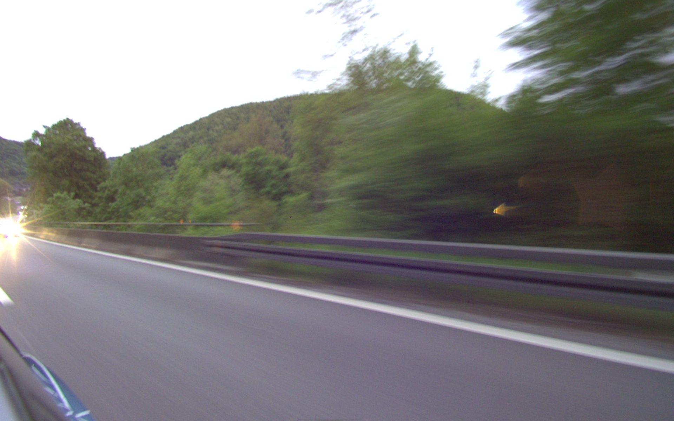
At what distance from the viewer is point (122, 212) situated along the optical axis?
159 feet

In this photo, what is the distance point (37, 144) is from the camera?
54.7 meters

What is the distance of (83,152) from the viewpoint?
55.4 m

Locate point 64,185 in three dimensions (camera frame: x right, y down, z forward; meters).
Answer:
(-41.40, -3.67, 54.24)

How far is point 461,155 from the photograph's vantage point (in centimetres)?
846

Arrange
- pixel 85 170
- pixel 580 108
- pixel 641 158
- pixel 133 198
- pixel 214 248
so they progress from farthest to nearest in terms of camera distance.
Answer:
pixel 85 170 > pixel 133 198 > pixel 214 248 > pixel 580 108 > pixel 641 158

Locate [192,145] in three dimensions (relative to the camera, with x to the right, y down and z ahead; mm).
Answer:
(-20334, -9106, 51040)

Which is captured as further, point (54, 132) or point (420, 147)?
point (54, 132)

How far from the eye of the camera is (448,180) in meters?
8.95

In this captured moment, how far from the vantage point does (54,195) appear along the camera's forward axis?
176 ft

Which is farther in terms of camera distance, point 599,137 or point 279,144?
point 279,144

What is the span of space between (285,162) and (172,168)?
19333 millimetres

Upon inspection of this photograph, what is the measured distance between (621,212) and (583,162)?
1.41 m

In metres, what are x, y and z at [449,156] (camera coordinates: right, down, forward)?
(3.14, -1.36, 9.32)

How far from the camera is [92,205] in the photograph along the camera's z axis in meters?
57.2

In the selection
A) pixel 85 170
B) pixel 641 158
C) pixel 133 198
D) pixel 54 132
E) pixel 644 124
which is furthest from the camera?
pixel 85 170

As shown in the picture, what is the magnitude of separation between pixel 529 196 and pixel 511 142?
2.51 meters

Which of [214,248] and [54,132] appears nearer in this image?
[214,248]

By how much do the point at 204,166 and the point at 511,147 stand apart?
50.1m

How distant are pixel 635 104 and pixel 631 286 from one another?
6.40m

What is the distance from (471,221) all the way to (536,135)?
7.87 feet

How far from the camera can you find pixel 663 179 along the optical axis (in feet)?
22.0

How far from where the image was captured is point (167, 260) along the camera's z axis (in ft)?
36.0
